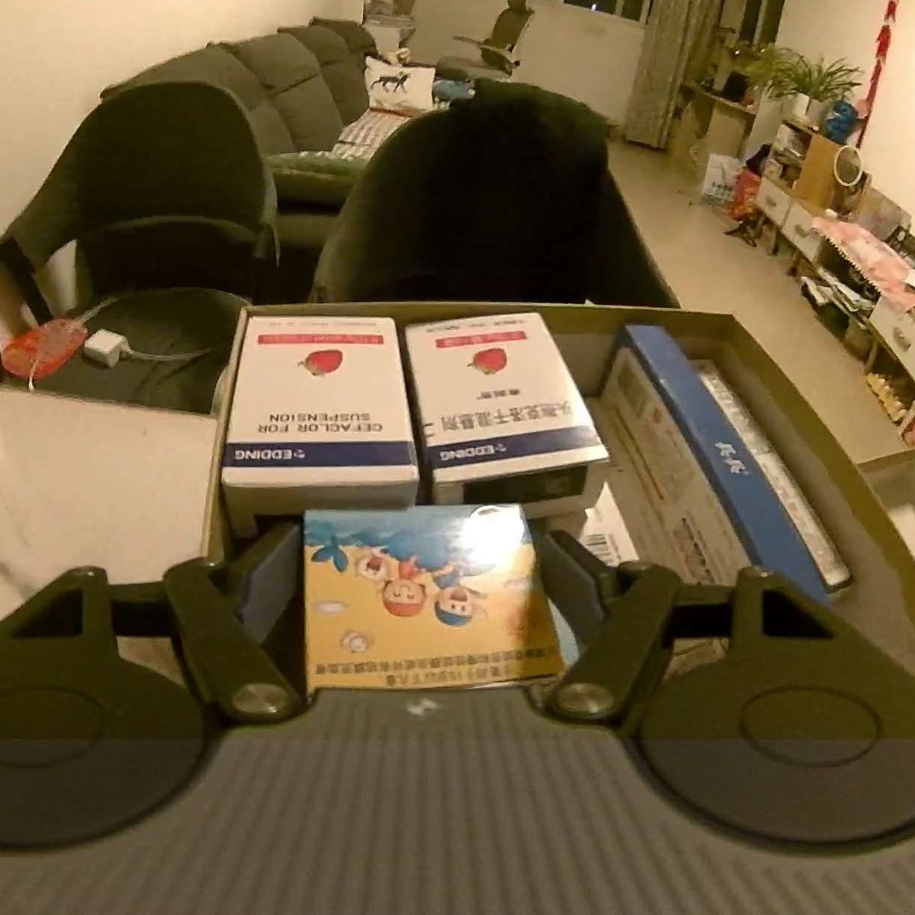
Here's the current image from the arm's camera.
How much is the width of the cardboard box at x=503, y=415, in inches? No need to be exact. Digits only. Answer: 2
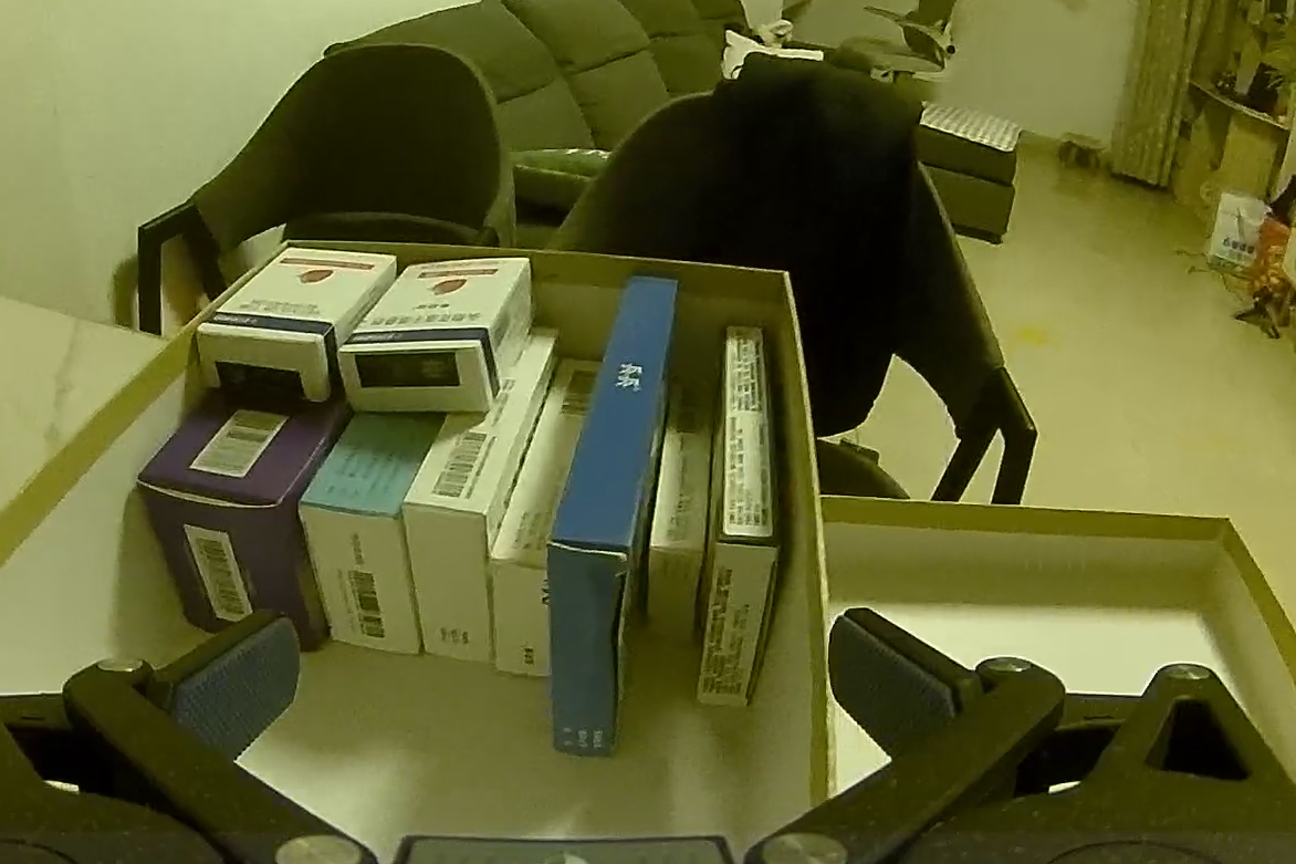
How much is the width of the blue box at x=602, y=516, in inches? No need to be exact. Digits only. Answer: 1
